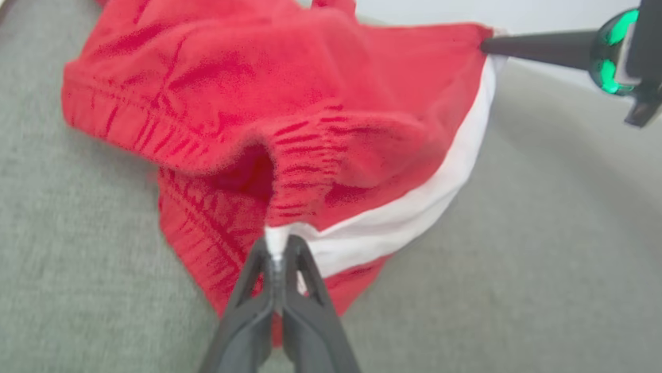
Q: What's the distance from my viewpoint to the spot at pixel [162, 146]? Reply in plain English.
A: The depth is 13.5 centimetres.
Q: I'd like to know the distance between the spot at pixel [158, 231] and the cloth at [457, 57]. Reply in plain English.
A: I'd say 25.9 centimetres.
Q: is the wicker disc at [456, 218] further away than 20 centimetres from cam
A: I can't find the wicker disc in this picture.
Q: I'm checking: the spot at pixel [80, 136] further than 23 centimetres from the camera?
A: no
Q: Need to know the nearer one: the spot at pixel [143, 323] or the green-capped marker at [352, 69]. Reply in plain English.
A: I can't find the green-capped marker in this picture.
